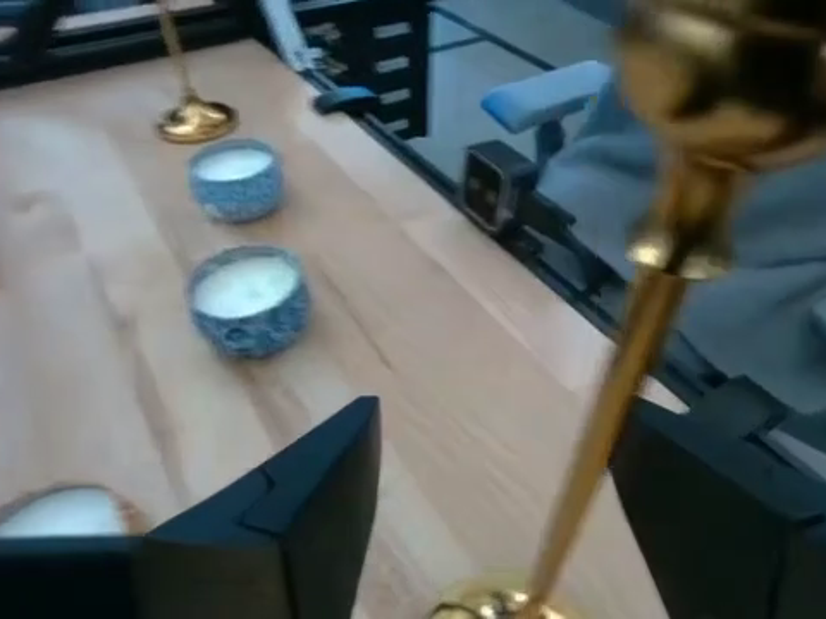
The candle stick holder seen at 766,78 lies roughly 76 millimetres from the fingertips.
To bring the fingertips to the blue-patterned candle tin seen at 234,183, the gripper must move 142 millimetres left, 13 millimetres up and 270 millimetres forward.
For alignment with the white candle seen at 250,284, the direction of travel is left.
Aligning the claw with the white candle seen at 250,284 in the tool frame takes 110 millimetres left and 31 millimetres down.
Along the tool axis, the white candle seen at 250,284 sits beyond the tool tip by 188 millimetres.
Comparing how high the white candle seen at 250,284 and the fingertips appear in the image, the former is higher.
